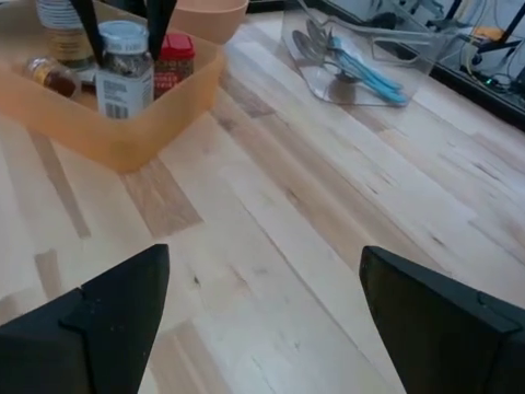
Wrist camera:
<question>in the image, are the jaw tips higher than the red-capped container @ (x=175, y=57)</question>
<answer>No.</answer>
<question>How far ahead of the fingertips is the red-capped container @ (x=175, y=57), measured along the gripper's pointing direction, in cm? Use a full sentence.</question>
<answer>The along-axis distance from the fingertips to the red-capped container @ (x=175, y=57) works out to 29.0 cm.</answer>
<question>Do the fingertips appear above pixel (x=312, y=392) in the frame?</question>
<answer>Yes.</answer>
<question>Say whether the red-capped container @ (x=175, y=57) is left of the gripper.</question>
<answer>yes</answer>
